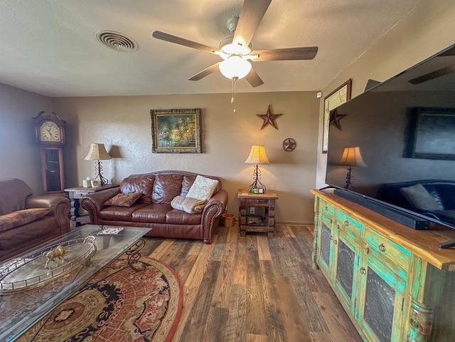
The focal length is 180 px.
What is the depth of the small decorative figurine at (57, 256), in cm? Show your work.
Endpoints: (45, 263), (68, 251)
Real size ~ 20.3 cm
Apparent size = sqrt((68 - 45)**2 + (263 - 251)**2) = 26 px
Distance from the camera = focal length * real size / apparent size = 180 * 20.3 / 26 = 140.5 cm
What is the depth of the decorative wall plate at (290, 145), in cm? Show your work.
Endpoints: (289, 137), (289, 152)
Real size ~ 25.8 cm
Apparent size = 152 - 137 = 15 px
Distance from the camera = focal length * real size / apparent size = 180 * 25.8 / 15 = 309.6 cm
